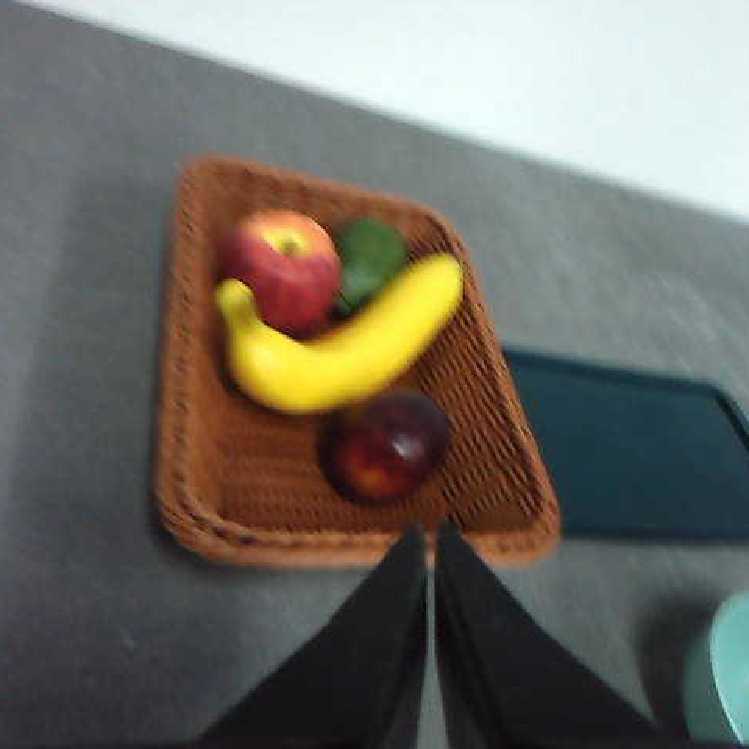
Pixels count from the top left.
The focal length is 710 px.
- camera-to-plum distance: 0.346m
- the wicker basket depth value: 0.358m
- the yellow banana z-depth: 0.360m
